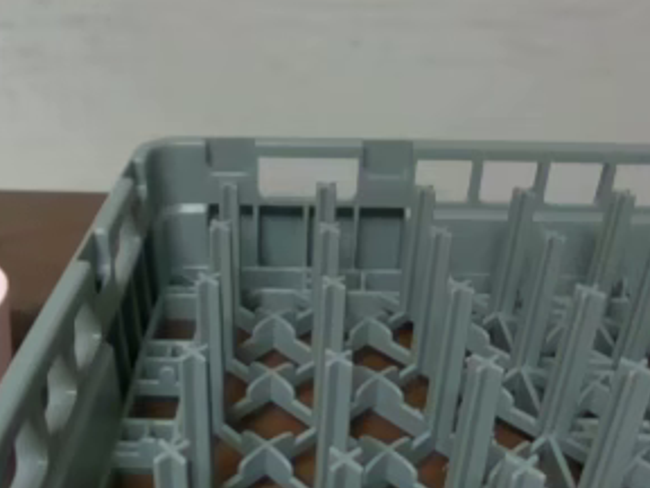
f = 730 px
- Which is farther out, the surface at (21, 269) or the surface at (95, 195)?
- The surface at (95, 195) sits farther back.
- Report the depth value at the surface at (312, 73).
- Estimated at 0.573 m.
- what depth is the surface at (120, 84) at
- Approximately 0.576 m.
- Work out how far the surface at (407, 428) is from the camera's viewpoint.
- It's roughly 0.352 m from the lens.
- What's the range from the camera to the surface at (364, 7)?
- 0.553 m from the camera.
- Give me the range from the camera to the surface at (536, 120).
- Close to 0.590 m.
